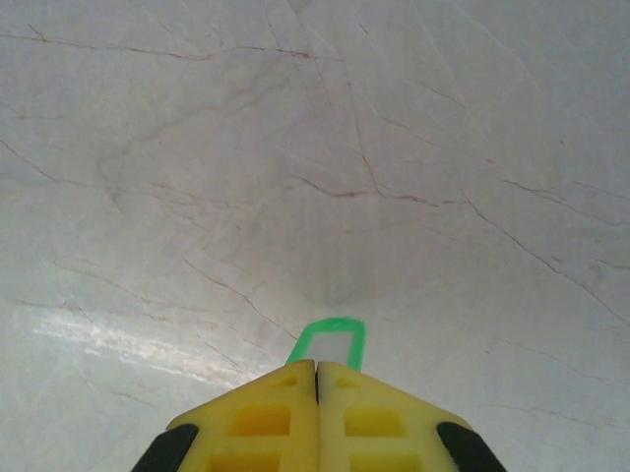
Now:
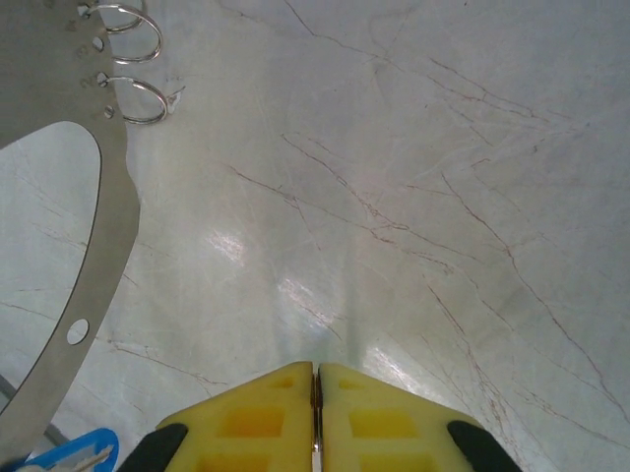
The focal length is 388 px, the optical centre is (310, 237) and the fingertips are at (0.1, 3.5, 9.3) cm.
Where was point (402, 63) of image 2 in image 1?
[131, 189]
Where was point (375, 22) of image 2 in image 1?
[101, 164]
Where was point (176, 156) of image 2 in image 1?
out of view
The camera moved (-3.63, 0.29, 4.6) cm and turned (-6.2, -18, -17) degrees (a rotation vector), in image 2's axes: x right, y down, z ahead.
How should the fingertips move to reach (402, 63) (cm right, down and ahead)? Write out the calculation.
Same point in image 1: (131, 189)
Lens distortion: small
Without the rotation = (131, 189) rotated by (6.2, 18, 17) degrees = (286, 121)
Disparity in x = 286 - 402 = -116 px
Pixels from centre = 286 - 310 = -24 px
Depth = (focal length × move right - pixels from centre × move ahead) / disparity = (388 × (-3.63) - (-24) × 4.6) / (-116) = (-1408.44 - (-110.4)) / (-116) = -1298.04 / (-116) = 11.2 cm
Right of the camera = (x - centre x) × depth / focal length = (402 - 310) × 11.2 / 388 = 2.7 cm
Down from the camera = (y - centre y) × depth / focal length = (63 - 237) × 11.2 / 388 = -5.0 cm
Offset = (right, down, depth) - fingertips = (2.7, -5.0, 11.2) - (0.1, 3.5, 9.3) = (2.6, -8.5, 1.9) cm
Would closing now pinch that exact spot? no
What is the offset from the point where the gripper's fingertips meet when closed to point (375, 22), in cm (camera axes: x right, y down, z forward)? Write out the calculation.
Same point in image 1: (101, 164)
Lens distortion: small
Without the rotation = (101, 164) rotated by (6.2, 18, 17) degrees = (267, 92)
Disparity in x = 267 - 375 = -108 px
Pixels from centre = 267 - 310 = -43 px
Depth = (focal length × move right - pixels from centre × move ahead) / disparity = (388 × (-3.63) - (-43) × 4.6) / (-108) = (-1408.44 - (-197.8)) / (-108) = -1210.64 / (-108) = 11.2 cm
Right of the camera = (x - centre x) × depth / focal length = (375 - 310) × 11.2 / 388 = 1.9 cm
Down from the camera = (y - centre y) × depth / focal length = (22 - 237) × 11.2 / 388 = -6.2 cm
Offset = (right, down, depth) - fingertips = (1.9, -6.2, 11.2) - (0.1, 3.5, 9.3) = (1.8, -9.7, 1.9) cm
Would closing now pinch that exact spot? no
